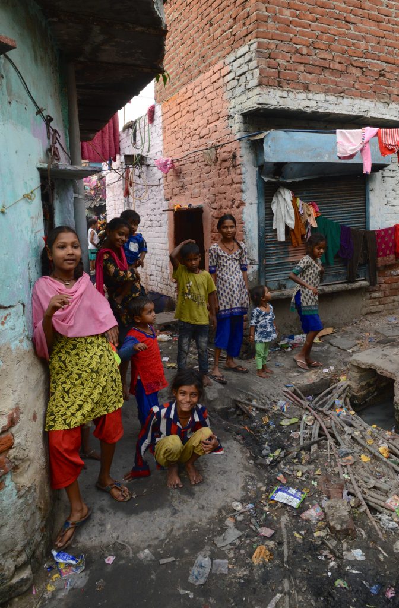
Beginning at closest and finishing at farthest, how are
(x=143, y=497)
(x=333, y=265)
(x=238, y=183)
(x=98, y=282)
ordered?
(x=143, y=497), (x=98, y=282), (x=238, y=183), (x=333, y=265)

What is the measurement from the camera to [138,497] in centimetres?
303

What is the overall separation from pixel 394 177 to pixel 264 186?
109 inches

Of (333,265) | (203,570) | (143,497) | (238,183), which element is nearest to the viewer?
(203,570)

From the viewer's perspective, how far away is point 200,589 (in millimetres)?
2396

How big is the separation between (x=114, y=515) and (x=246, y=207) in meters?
4.20

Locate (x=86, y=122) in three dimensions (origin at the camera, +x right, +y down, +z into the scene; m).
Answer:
(-1.57, -2.52, 5.99)

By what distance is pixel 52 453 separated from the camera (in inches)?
99.8

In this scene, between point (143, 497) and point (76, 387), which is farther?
point (143, 497)

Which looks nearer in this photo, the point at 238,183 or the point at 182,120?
the point at 238,183

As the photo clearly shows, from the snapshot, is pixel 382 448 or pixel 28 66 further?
pixel 382 448

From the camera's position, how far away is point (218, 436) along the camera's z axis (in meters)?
3.91

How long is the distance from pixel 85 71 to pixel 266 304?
3085mm

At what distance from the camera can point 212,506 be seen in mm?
3023

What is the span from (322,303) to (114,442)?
4890 mm

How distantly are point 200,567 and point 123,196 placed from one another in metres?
9.40

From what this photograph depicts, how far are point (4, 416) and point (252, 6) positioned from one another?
569cm

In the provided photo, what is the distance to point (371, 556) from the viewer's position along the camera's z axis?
264cm

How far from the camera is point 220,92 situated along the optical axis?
20.2ft

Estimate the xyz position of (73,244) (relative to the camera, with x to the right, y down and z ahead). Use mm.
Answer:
(-741, -349, 2549)

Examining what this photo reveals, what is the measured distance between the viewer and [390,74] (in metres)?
6.63

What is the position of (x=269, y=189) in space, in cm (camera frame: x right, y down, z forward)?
(99, -161, 610)

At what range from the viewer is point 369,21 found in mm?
6312
